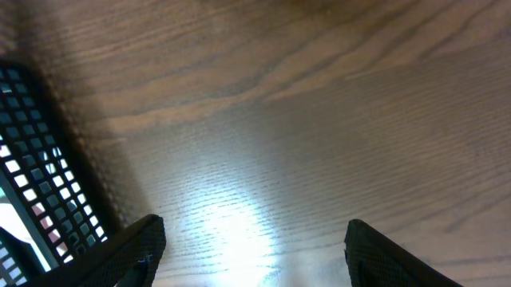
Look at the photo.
The black basket at (50, 186) sideways from the fingers: how far? Report lengths in cm. Answer in a sentence.
I'd say 17.1 centimetres left.

From the fingertips, how far forward (along the gripper axis) is the black basket at (50, 186)? Report lengths in cm. Tell me briefly.
Around 10.8 centimetres forward.

